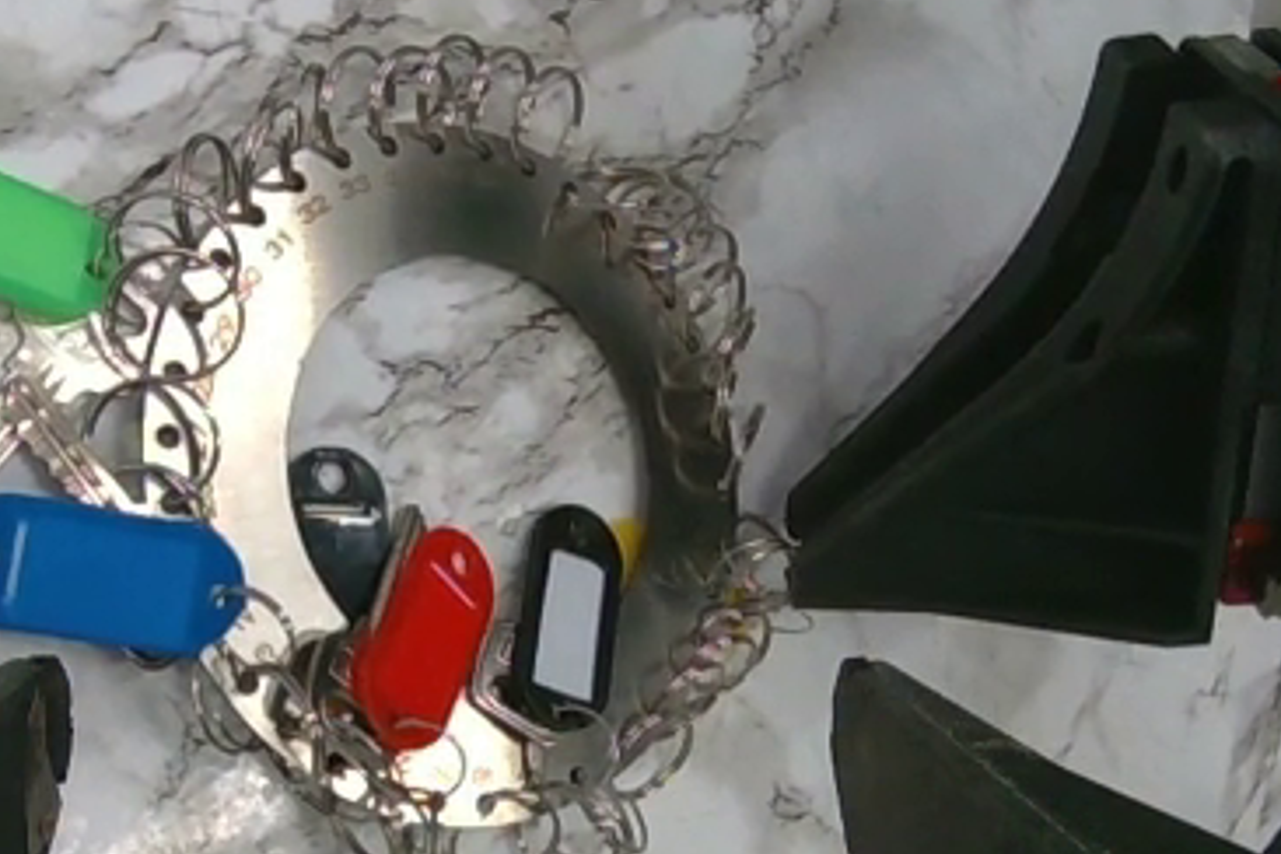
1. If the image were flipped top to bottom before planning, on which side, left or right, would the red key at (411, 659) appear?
Left
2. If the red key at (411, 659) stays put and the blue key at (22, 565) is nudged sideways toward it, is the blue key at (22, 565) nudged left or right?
Right
